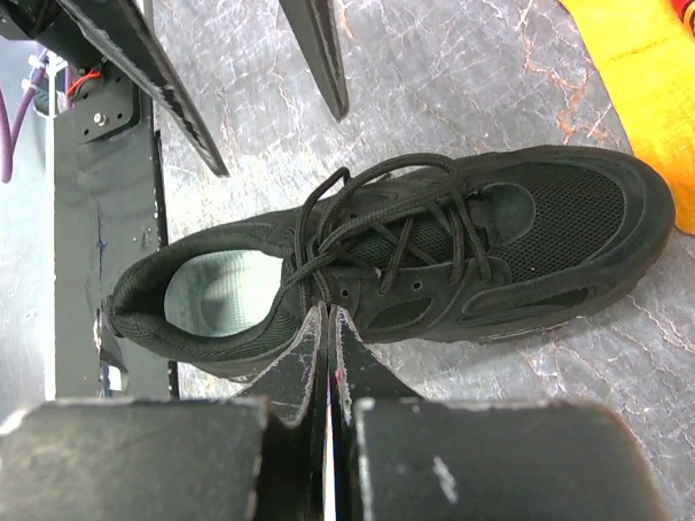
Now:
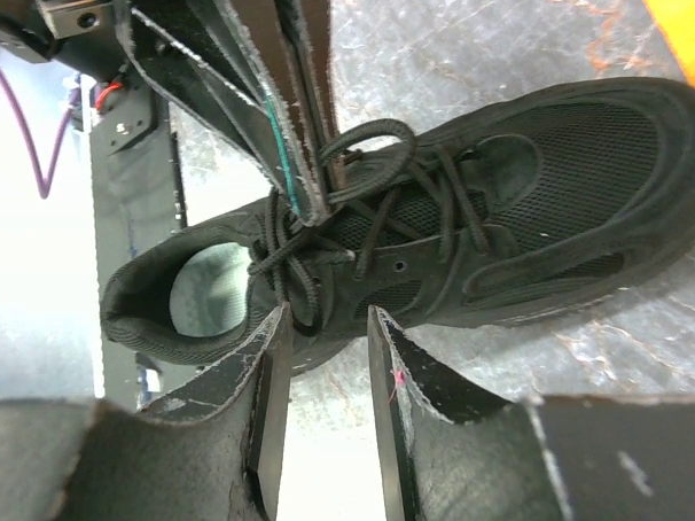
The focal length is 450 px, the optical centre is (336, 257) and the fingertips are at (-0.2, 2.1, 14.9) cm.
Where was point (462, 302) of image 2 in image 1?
[458, 320]
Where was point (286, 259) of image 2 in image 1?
[313, 271]
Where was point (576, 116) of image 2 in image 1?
[561, 175]
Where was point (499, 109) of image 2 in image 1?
[496, 158]
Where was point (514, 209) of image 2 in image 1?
[511, 246]
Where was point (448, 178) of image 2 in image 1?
[459, 213]
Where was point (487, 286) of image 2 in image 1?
[481, 308]
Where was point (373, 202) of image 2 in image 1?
[393, 227]
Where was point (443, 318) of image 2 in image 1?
[433, 333]
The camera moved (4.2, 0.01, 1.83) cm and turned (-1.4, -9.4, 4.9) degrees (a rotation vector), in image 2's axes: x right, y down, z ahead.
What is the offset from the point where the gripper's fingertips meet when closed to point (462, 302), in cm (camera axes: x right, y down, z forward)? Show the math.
Match in image 1: (458, 320)
Lens distortion: small
Corrected for the turn = (458, 320) rotated by (1.4, 9.4, -4.9) degrees = (546, 298)
Parallax in x = 546 − 462 = 84 px
Pixels from centre = 546 − 336 = 210 px
Depth = (focal length × move right − pixels from centre × move ahead) ÷ parallax = (450 × 4.2 − 210 × 1.83) ÷ 84 = (1890 − 384.3) ÷ 84 = 1505.7 ÷ 84 = 17.9 cm
Right of the camera = (x − centre x) × depth ÷ focal length = (462 − 336) × 17.9 ÷ 450 = 5.0 cm
Down from the camera = (y − centre y) × depth ÷ focal length = (302 − 257) × 17.9 ÷ 450 = 1.8 cm
Offset = (right, down, depth) − fingertips = (5.0, 1.8, 17.9) − (-0.2, 2.1, 14.9) = (5.2, -0.3, 3.0) cm
Between the fingers? no
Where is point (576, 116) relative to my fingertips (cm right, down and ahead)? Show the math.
Match in image 1: (561, 175)
Lens distortion: small
Corrected for the turn = (561, 175) rotated by (1.4, 9.4, -4.9) degrees = (654, 130)
Parallax in x = 654 − 576 = 78 px
Pixels from centre = 654 − 336 = 318 px
Depth = (focal length × move right − pixels from centre × move ahead) ÷ parallax = (450 × 4.2 − 318 × 1.83) ÷ 78 = (1890 − 581.94) ÷ 78 = 1308.06 ÷ 78 = 16.8 cm
Right of the camera = (x − centre x) × depth ÷ focal length = (576 − 336) × 16.8 ÷ 450 = 9.0 cm
Down from the camera = (y − centre y) × depth ÷ focal length = (116 − 257) × 16.8 ÷ 450 = -5.3 cm
Offset = (right, down, depth) − fingertips = (9.0, -5.3, 16.8) − (-0.2, 2.1, 14.9) = (9.2, -7.4, 1.9) cm
Between the fingers? no
